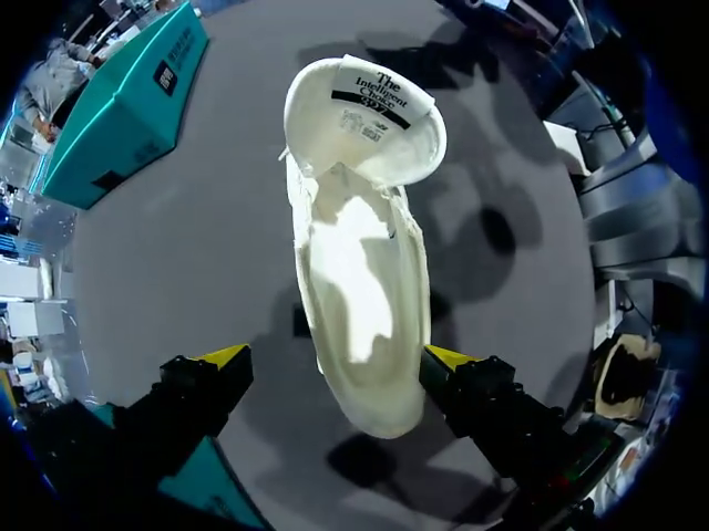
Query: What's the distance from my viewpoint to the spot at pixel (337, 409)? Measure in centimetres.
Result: 21.3 cm
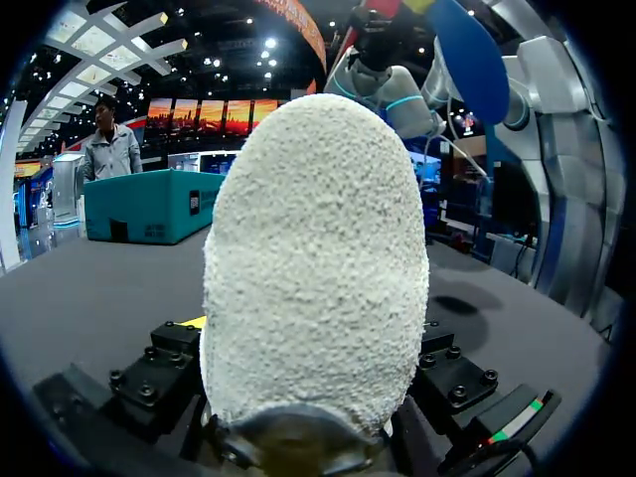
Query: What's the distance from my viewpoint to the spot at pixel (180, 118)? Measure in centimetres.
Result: 413.5 cm
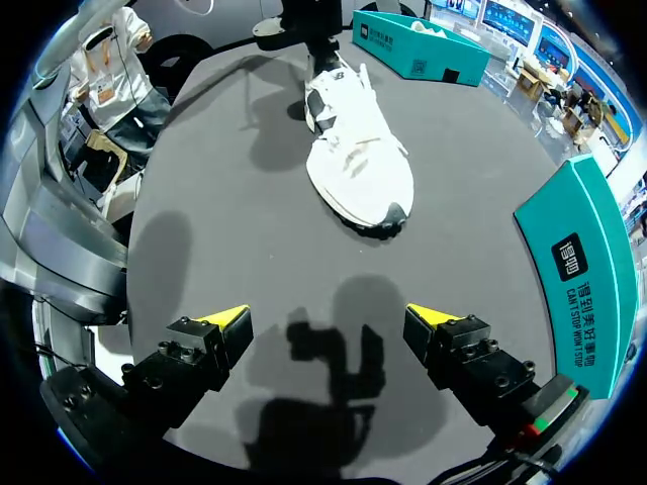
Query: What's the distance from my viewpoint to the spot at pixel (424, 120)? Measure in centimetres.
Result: 33.0 cm
